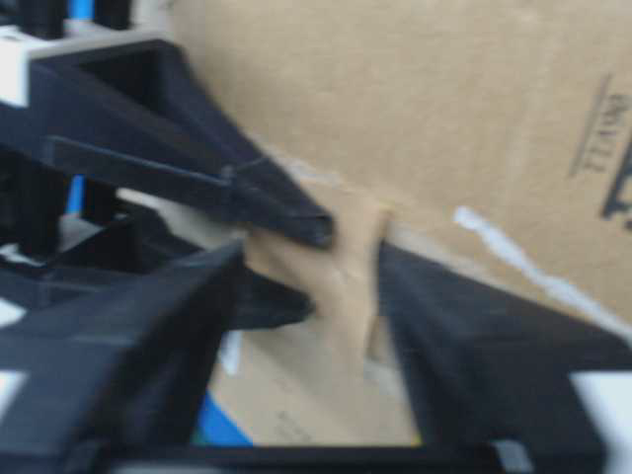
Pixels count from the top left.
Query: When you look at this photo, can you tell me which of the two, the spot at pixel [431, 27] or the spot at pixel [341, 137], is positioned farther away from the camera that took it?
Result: the spot at pixel [341, 137]
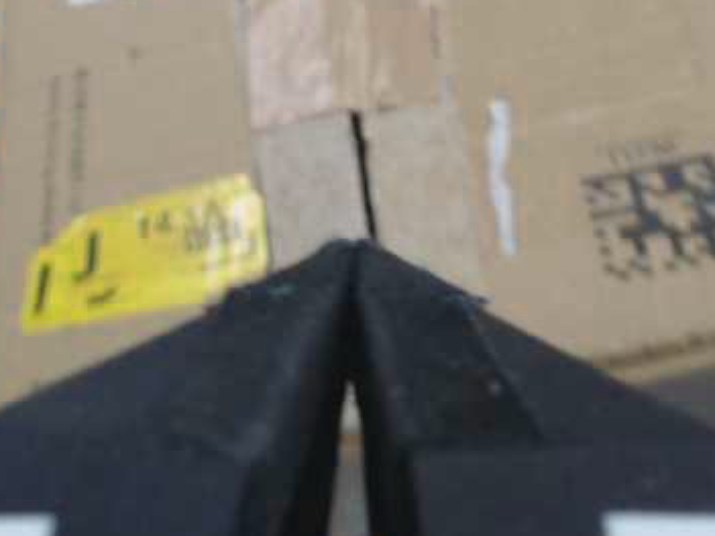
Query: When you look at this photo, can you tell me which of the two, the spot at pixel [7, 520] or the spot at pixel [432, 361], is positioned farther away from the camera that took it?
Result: the spot at pixel [432, 361]
